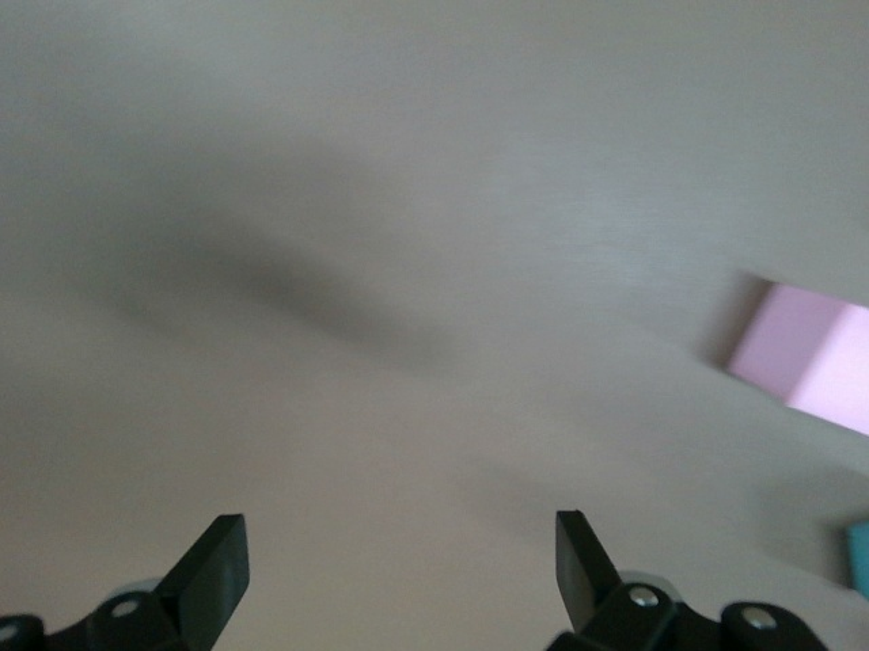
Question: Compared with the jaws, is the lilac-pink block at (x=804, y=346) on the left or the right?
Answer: right

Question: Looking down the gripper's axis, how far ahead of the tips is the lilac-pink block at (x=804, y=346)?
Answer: around 12.7 cm

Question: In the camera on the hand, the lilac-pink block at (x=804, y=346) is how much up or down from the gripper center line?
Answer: up by 3.5 cm

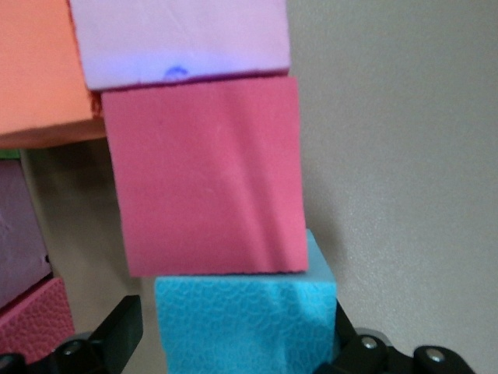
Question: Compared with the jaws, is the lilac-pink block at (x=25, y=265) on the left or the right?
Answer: left

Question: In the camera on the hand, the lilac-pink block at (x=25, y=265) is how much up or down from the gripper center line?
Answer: up by 2.4 cm

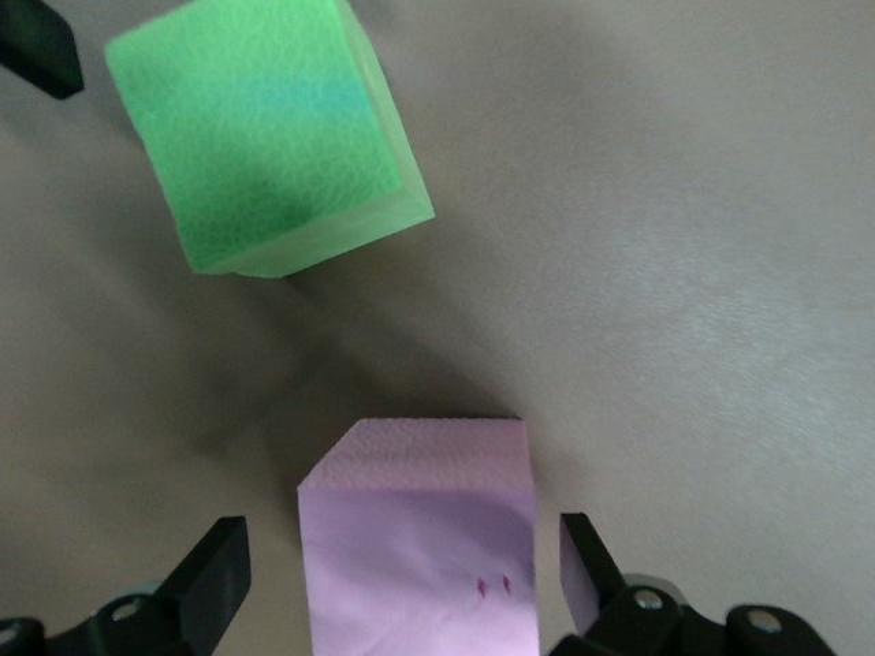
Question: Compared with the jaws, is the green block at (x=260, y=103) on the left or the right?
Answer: left

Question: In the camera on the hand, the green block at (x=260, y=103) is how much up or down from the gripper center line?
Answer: up by 11.5 cm

